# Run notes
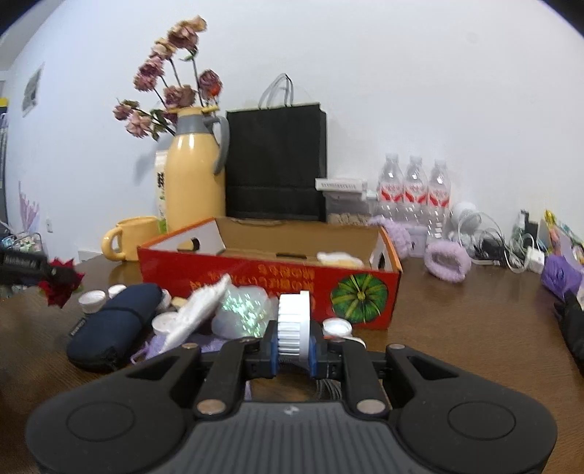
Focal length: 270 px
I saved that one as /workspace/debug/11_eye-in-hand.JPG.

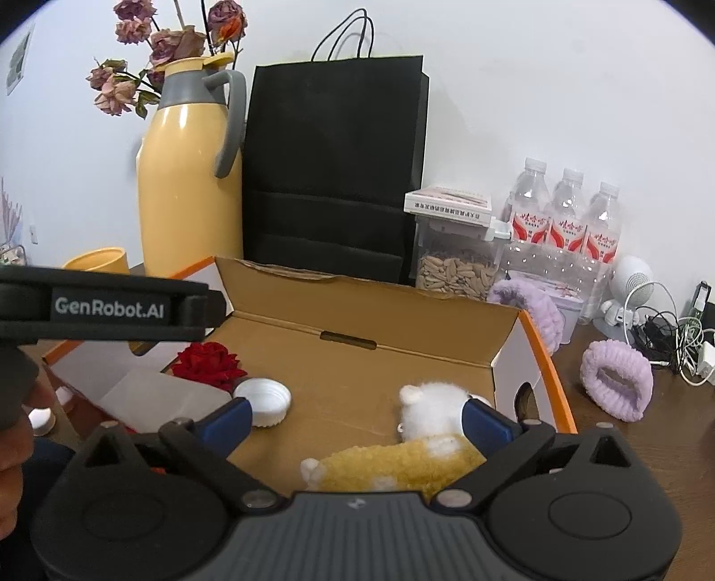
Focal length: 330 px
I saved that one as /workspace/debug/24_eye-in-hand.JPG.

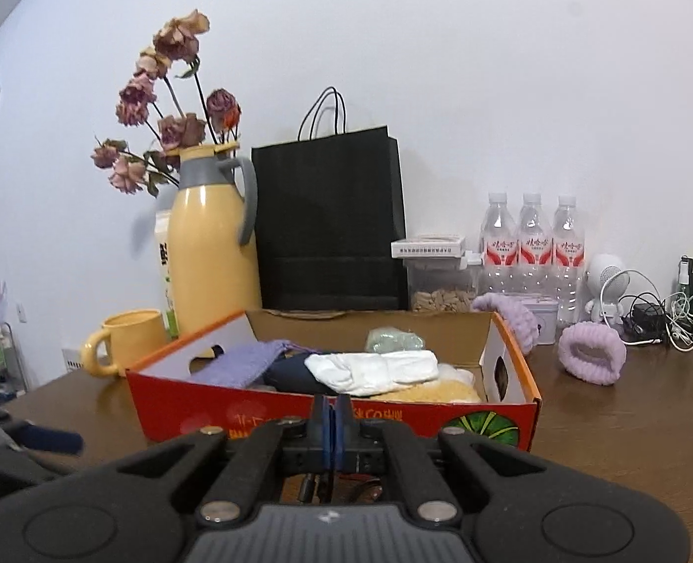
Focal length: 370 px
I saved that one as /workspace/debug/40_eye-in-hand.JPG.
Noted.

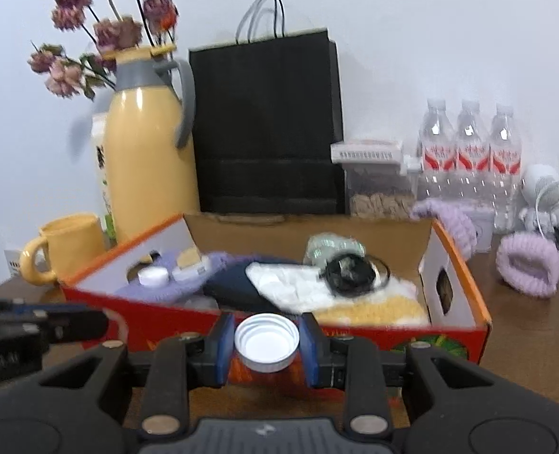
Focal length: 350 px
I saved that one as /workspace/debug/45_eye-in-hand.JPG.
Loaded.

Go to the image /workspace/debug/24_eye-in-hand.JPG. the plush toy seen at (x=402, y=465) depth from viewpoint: 14.3 centimetres
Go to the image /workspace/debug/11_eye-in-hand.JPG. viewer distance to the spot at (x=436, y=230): 60.3 centimetres
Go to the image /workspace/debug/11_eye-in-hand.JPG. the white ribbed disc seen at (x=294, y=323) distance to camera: 11.6 centimetres
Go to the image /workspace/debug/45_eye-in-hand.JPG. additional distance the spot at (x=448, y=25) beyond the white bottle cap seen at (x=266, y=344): 37.2 centimetres
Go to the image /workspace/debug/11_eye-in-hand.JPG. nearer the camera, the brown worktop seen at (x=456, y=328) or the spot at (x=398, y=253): The brown worktop seen at (x=456, y=328)
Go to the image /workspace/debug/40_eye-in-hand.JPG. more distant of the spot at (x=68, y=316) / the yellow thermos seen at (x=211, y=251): The spot at (x=68, y=316)
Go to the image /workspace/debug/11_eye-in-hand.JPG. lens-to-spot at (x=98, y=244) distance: 101.1 centimetres
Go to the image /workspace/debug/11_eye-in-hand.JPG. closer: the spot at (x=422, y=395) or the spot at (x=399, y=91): The spot at (x=422, y=395)
